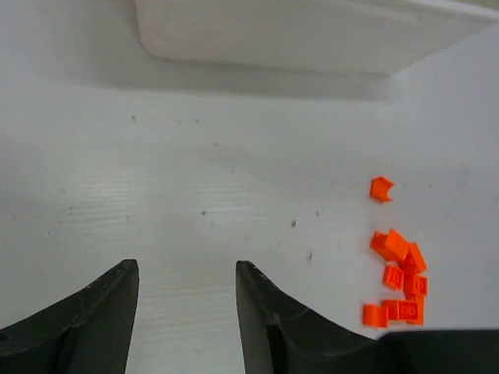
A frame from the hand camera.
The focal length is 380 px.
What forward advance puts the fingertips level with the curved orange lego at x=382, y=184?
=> 14.2cm
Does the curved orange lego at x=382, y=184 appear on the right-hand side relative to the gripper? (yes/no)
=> yes
